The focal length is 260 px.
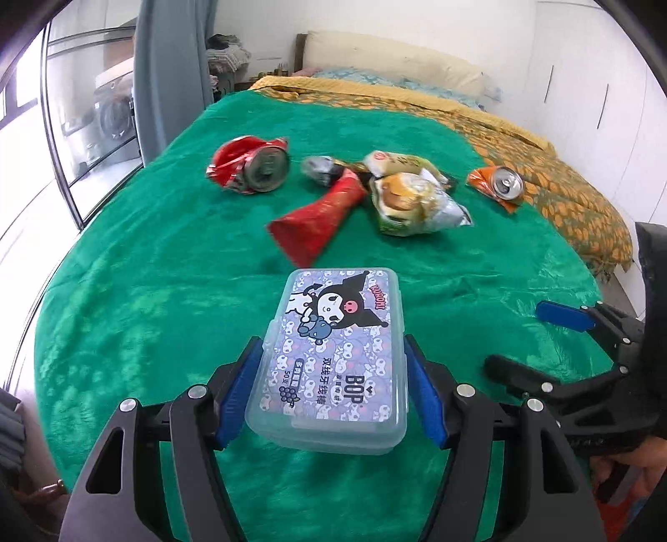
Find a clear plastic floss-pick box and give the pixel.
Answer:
(334, 354)

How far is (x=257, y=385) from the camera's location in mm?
89

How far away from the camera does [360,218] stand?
230 millimetres

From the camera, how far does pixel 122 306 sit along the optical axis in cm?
14.3

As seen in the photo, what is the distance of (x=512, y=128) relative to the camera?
100.5 cm

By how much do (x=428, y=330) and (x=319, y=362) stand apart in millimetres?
89

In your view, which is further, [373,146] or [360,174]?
[373,146]

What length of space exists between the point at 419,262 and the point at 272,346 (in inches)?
5.55

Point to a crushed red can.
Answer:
[254, 165]

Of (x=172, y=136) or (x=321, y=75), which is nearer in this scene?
(x=172, y=136)

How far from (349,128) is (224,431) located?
53.3cm

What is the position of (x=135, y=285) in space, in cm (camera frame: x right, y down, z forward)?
(-15.3, 0.5, 15.6)

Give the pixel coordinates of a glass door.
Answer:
[83, 125]

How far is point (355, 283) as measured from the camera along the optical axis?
122mm

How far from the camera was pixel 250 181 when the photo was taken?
0.237 metres

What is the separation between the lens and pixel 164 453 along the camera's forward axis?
8.6 centimetres

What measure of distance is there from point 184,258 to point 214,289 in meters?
0.047

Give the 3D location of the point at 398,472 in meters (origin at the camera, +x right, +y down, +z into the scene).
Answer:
(0.032, 0.093, 0.095)

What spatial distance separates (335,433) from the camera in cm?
7.4

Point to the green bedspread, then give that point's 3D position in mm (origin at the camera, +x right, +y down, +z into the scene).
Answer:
(146, 292), at (-139, 9, 154)

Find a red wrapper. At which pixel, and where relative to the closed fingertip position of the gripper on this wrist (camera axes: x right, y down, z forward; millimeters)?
(321,217), offset (-8, -81, 54)

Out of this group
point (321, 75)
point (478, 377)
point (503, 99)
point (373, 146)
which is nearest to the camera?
point (478, 377)
